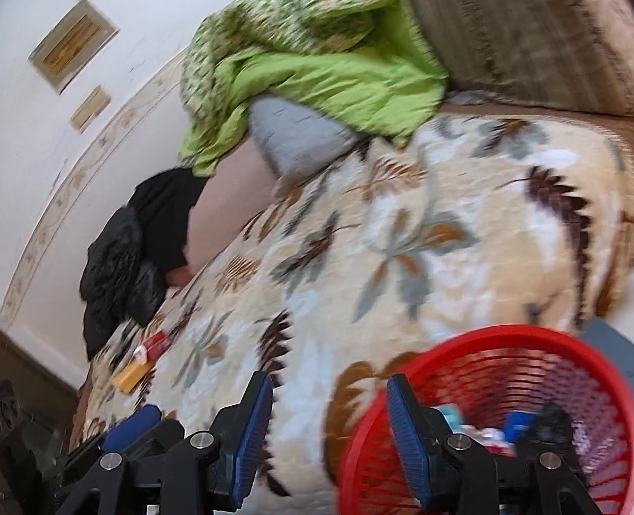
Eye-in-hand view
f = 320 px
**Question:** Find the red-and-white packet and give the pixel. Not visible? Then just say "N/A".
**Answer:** (x=155, y=344)

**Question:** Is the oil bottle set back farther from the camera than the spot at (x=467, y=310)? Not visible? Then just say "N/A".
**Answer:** N/A

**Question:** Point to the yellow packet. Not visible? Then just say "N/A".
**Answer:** (x=130, y=378)

